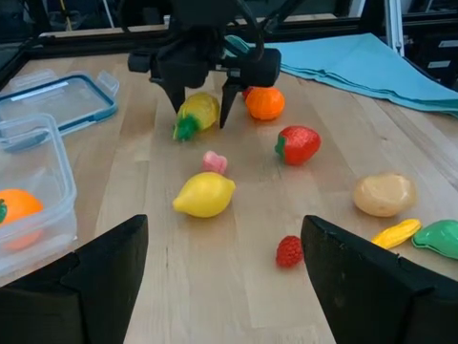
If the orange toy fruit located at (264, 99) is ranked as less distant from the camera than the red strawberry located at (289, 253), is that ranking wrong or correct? Wrong.
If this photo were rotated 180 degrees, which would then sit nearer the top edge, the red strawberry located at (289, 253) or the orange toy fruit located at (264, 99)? The red strawberry.
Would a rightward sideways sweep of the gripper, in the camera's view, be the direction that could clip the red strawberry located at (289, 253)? Yes.
